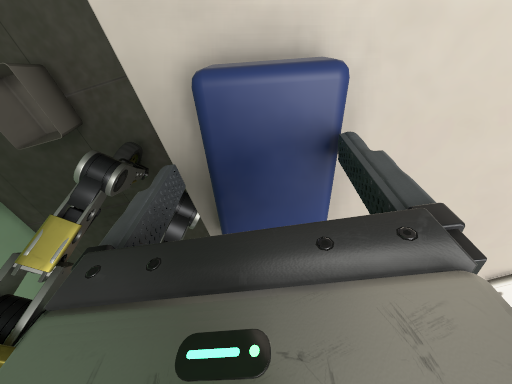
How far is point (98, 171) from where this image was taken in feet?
1.822

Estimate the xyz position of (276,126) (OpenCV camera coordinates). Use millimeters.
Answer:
(14, -43, 144)

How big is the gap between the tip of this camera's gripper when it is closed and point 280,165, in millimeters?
20

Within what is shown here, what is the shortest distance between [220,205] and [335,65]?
12.7cm

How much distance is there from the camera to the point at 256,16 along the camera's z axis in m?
0.151

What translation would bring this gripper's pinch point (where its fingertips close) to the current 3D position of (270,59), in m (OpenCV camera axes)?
(0.011, -0.080, 0.014)

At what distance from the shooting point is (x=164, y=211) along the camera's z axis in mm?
129

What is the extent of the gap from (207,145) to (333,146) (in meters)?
0.088

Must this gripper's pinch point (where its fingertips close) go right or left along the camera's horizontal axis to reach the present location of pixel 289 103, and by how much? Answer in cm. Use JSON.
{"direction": "right", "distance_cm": 2.1}

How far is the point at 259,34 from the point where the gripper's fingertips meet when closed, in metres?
0.093

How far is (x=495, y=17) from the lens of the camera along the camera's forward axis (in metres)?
0.150

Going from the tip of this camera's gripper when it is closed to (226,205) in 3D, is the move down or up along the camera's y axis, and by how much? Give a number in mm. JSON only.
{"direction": "down", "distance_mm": 32}

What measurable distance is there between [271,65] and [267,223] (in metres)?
0.121

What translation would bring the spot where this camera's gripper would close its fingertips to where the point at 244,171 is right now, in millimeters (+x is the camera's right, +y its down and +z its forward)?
(-8, 5, 12)

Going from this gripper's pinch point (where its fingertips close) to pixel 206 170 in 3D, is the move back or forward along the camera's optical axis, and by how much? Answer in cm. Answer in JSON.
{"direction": "forward", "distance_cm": 6.9}

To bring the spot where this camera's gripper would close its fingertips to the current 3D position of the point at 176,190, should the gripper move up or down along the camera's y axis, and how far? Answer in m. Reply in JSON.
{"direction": "down", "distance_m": 0.020}

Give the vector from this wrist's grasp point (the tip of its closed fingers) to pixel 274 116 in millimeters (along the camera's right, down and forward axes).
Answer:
(12, -28, -11)

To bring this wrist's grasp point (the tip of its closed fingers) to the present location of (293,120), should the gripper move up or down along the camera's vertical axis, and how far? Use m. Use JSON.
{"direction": "up", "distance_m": 0.026}

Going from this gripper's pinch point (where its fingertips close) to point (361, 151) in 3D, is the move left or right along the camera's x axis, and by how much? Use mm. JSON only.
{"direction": "right", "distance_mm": 56}

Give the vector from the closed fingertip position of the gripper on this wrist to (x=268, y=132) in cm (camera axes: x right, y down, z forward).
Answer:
(0.9, -1.9, -0.5)
